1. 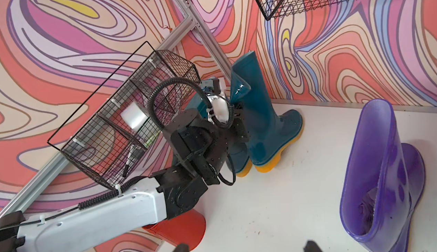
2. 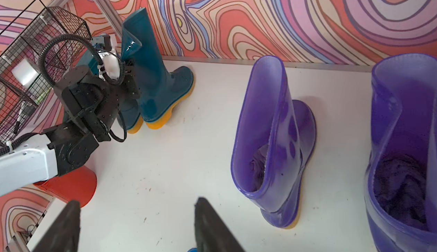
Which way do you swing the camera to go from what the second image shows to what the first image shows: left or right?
left

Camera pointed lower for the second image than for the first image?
yes

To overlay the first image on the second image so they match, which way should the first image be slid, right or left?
left

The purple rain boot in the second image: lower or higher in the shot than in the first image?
higher

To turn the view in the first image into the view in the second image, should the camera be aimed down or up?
down

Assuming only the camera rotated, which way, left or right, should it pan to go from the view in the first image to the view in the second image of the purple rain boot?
right

